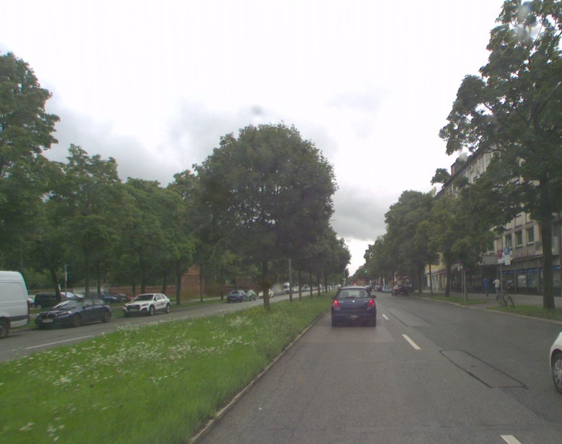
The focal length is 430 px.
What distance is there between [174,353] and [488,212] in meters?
13.6

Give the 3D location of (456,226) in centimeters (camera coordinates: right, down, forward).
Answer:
(1318, 22, 3083)

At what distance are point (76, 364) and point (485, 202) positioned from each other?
14.9 meters

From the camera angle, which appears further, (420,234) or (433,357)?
(420,234)

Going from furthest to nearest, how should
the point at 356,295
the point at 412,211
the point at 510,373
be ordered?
the point at 412,211
the point at 356,295
the point at 510,373

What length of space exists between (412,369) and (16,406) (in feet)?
18.2

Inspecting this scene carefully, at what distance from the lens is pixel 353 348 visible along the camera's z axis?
385 inches

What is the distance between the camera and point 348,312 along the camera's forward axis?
576 inches

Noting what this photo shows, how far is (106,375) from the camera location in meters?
6.11

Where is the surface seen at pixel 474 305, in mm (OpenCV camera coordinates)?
(12782, 5336, 26404)

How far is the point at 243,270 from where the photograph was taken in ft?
209

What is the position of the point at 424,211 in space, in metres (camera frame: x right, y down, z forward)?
(15.82, -1.13, 45.69)

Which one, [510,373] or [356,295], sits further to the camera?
[356,295]

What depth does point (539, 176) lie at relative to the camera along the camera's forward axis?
15586 mm

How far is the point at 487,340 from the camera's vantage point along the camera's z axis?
1045cm

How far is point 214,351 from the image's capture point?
7.59m

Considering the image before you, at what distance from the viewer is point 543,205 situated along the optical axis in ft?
57.5

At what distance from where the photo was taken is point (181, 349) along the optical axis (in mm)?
6979

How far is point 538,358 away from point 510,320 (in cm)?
893

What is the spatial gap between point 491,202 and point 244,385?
567 inches

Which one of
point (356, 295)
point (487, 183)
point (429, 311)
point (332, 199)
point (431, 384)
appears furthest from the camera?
point (429, 311)

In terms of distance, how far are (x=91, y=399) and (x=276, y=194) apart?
16.0m

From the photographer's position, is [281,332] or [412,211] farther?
[412,211]
